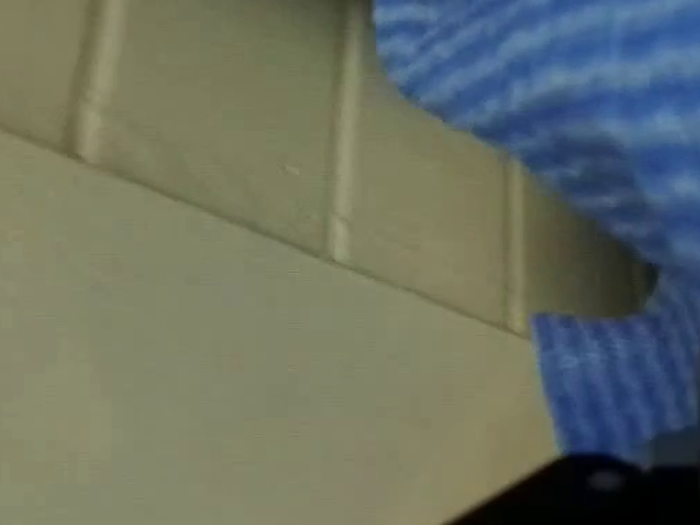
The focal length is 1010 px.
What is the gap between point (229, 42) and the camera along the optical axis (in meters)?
0.33

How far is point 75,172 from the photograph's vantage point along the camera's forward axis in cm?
27.5

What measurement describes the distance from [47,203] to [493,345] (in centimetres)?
14.9

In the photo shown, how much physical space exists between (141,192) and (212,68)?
5.6cm

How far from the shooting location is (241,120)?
1.058 ft

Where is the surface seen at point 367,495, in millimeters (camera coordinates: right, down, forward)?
(5, 67, 295)

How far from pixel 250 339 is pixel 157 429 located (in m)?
0.04

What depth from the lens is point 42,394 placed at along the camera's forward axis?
25.2cm

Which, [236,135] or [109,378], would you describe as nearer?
[109,378]

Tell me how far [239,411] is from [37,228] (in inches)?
2.65

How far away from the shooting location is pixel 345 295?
1.031 ft

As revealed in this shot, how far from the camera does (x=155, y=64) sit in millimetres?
310

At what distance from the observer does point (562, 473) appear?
0.12m

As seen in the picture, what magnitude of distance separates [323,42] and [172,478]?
161 millimetres

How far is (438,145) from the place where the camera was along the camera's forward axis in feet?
1.21

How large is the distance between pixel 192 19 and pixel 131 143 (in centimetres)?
5.1

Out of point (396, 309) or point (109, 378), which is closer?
point (109, 378)

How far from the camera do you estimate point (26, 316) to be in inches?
10.06

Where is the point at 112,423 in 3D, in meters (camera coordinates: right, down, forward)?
(-0.056, 0.039, 0.260)

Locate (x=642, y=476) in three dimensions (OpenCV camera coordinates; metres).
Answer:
(0.035, 0.026, 0.116)
